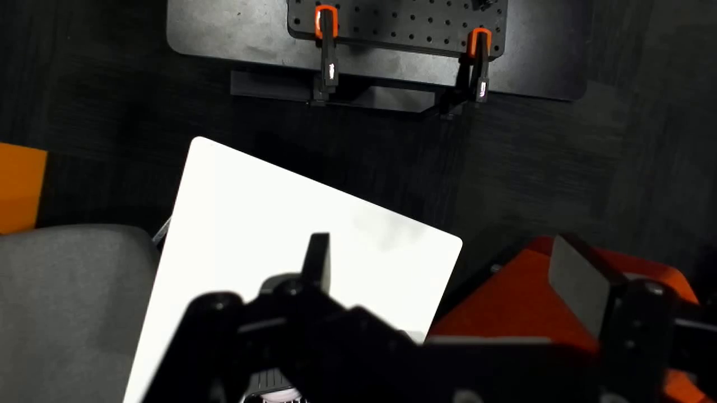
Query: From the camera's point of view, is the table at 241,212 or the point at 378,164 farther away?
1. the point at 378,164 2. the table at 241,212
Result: 1
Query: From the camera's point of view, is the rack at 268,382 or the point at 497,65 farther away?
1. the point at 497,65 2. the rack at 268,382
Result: 1
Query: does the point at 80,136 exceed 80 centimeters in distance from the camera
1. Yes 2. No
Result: 1
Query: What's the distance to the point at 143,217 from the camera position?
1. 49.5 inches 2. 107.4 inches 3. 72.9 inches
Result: 1
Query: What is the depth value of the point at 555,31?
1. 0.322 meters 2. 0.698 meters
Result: 2
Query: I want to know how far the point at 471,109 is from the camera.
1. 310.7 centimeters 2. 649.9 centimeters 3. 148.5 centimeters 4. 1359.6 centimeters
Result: 3
